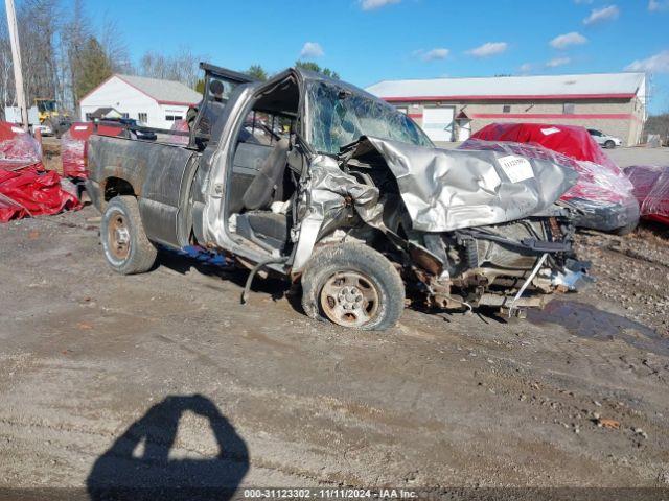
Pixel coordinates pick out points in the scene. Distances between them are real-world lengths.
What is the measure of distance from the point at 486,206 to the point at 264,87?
7.89ft

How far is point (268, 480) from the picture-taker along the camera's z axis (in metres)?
2.57

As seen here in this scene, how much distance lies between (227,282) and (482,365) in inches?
121

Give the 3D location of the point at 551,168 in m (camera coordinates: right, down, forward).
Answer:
(1.91, -0.72, 4.49)

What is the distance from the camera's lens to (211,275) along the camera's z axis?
242 inches

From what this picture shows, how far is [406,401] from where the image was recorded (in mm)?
3361

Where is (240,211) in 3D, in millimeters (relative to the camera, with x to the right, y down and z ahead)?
(-1004, -421, 5469)

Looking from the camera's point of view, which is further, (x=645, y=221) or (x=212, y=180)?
(x=645, y=221)

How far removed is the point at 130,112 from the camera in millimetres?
50312

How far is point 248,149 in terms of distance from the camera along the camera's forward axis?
5.76 metres

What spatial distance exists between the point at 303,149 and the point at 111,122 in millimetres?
3374

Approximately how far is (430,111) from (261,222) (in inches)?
1561

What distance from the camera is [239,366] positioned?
12.2 ft

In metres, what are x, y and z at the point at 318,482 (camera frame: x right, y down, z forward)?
(-0.08, 1.18, 2.58)

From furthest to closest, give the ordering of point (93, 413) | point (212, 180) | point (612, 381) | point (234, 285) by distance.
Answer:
point (234, 285) → point (212, 180) → point (612, 381) → point (93, 413)

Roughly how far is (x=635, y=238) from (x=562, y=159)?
207 centimetres

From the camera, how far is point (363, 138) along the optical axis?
411 cm

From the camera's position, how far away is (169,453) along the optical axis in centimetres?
273

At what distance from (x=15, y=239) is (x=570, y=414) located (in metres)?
7.62

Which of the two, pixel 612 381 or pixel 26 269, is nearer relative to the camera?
pixel 612 381

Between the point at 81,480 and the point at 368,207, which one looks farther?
the point at 368,207

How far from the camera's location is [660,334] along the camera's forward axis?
494 cm

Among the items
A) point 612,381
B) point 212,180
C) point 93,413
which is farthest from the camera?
point 212,180
